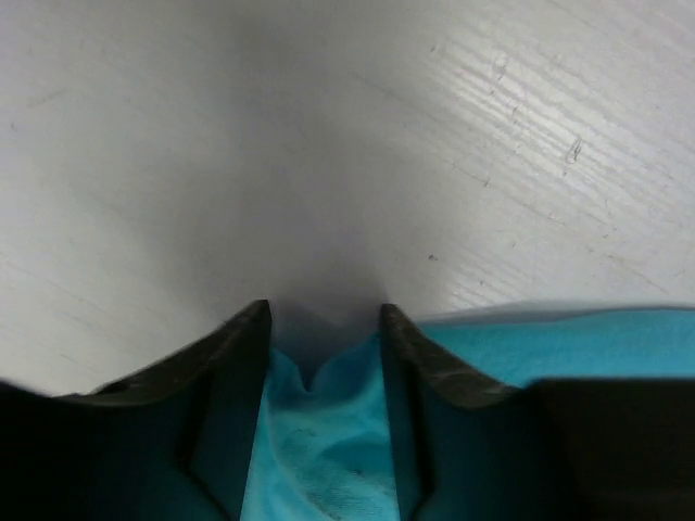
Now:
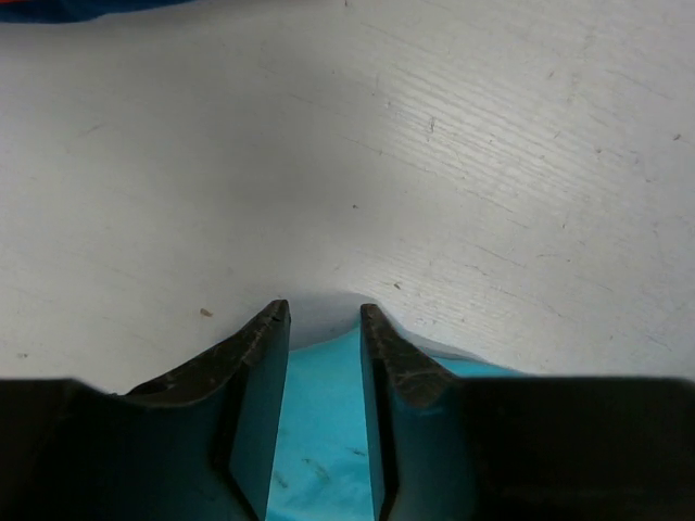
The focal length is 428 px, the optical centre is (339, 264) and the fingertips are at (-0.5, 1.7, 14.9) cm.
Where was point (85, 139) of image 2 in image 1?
[38, 110]
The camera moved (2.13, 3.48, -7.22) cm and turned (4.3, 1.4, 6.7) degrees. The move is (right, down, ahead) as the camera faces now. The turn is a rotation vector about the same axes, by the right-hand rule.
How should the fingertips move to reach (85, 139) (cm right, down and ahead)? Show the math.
In image 1: (38, 110)
Lens distortion: small
With the camera's turn undone = (38, 110) rotated by (-4.3, -1.4, -6.7) degrees = (15, 179)
Disparity in x = 15 - 85 = -70 px
Pixels from centre = 15 - 339 = -324 px
Depth = (focal length * move right - pixels from centre * move ahead) / disparity = (428 * 2.13 - (-324) * (-7.22)) / (-70) = (911.64 - 2339.28) / (-70) = -1427.64 / (-70) = 20.4 cm
Right of the camera: about -12.3 cm
Down from the camera: about -6.1 cm
Offset = (right, down, depth) - fingertips = (-12.3, -6.1, 20.4) - (-0.5, 1.7, 14.9) = (-11.8, -7.8, 5.5) cm
Between the fingers? no
